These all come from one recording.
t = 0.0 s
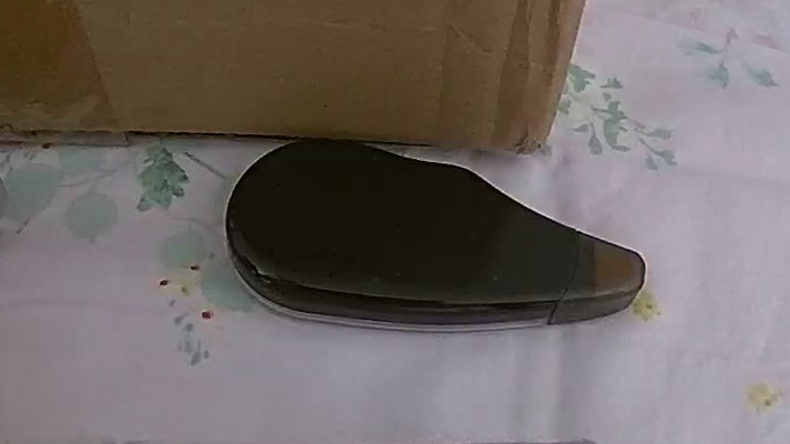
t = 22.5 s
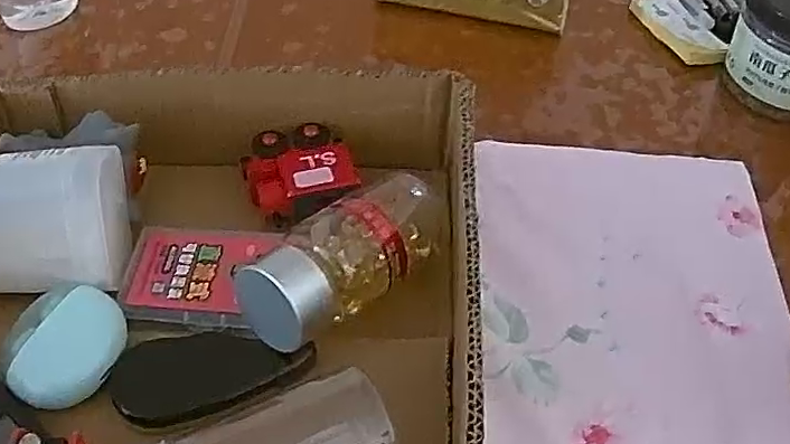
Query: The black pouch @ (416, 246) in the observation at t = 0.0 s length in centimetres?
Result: around 8.7 centimeters
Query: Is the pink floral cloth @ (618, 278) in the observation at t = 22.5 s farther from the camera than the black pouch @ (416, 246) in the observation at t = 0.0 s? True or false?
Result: true
